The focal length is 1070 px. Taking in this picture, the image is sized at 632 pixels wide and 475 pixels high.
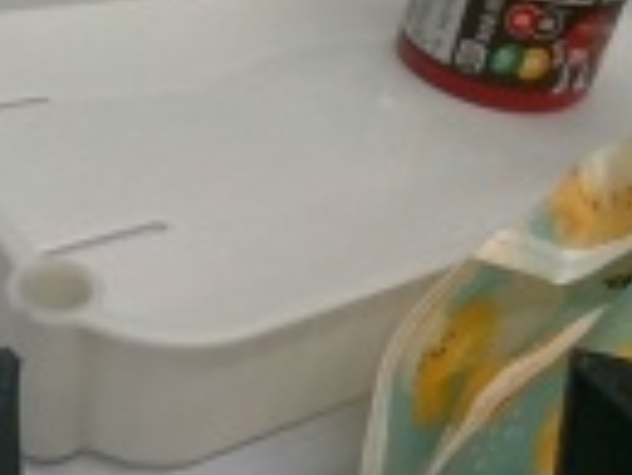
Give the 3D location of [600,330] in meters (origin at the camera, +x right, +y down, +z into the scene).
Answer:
(0.043, 0.015, 0.170)

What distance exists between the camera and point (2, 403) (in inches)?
3.38

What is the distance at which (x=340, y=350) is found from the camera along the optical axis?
0.669 ft

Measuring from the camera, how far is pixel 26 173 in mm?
266

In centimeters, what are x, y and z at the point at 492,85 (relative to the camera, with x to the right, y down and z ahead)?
(5.3, -4.5, 34.4)

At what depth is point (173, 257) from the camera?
252 millimetres

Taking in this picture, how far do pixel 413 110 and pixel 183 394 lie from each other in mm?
174

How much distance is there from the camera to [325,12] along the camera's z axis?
384 millimetres

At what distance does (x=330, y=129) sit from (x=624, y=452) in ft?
0.764

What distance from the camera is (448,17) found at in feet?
1.112

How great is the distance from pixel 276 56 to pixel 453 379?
17.0 cm

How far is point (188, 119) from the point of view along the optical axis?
0.305 m

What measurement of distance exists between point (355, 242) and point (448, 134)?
0.233 feet

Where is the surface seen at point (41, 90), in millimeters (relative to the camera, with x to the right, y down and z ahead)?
(-78, -41, 301)

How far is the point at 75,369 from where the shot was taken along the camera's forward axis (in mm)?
179

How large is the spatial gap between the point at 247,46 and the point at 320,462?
17.6cm

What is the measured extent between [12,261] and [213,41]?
18.0 centimetres

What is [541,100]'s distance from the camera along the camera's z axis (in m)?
0.348
